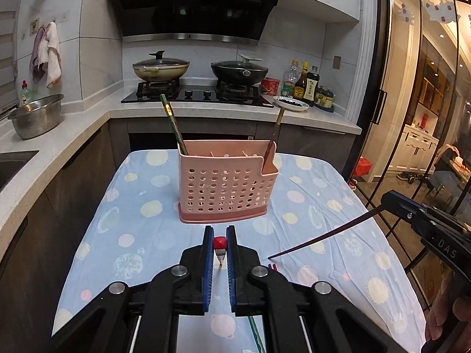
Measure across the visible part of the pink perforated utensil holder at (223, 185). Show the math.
Real size ≈ 17.9 cm
Opposite edges: (179, 181), (275, 181)
Size in the image = 275 − 179 = 96 px
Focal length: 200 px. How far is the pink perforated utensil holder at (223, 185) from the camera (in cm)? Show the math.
Distance = focal length × real size / size in the image = 200 × 17.9 / 96 = 37.3 cm
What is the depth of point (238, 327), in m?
0.228
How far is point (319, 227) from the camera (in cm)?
40.5
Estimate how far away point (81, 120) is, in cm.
65.9
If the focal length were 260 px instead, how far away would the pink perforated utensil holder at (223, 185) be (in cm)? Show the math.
Distance = focal length × real size / size in the image = 260 × 17.9 / 96 = 48.5 cm
